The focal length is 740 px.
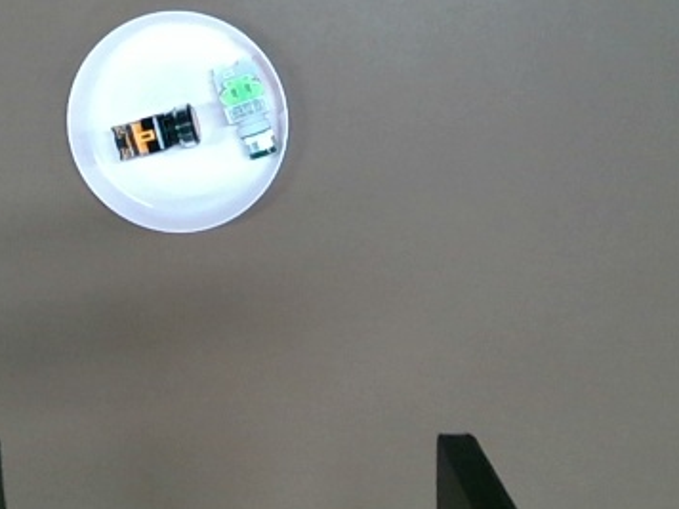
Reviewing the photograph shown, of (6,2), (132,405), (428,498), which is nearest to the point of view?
(6,2)

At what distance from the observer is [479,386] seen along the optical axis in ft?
2.255

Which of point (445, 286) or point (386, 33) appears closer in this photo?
point (386, 33)

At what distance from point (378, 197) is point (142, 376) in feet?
0.867

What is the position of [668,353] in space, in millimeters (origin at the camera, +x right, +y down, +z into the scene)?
(289, 86, 694)

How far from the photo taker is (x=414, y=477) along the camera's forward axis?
0.703m

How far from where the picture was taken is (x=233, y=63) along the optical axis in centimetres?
59.5

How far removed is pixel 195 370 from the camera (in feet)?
2.177

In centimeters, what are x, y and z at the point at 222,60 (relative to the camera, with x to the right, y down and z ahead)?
(-9.8, -16.2, 59.7)

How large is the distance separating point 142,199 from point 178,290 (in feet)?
0.286

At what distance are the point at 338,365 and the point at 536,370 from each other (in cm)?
17.7

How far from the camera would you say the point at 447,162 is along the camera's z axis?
2.093 feet

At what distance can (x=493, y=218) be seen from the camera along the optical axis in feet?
2.140

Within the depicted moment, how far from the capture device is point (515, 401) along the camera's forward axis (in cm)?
69.3

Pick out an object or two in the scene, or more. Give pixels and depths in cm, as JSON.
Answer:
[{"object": "orange switch", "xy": [151, 130], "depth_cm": 58.2}]

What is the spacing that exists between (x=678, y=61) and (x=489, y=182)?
186 millimetres

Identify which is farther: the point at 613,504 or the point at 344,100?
the point at 613,504

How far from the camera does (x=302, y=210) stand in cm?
63.8
